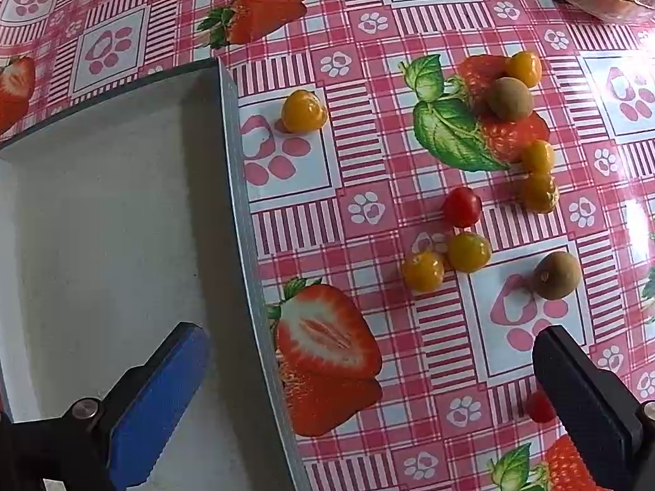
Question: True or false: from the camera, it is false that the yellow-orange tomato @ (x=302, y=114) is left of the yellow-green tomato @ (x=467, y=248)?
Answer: false

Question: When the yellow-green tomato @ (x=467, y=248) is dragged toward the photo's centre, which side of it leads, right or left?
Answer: left

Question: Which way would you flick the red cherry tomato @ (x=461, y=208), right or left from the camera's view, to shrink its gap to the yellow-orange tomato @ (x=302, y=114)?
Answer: left

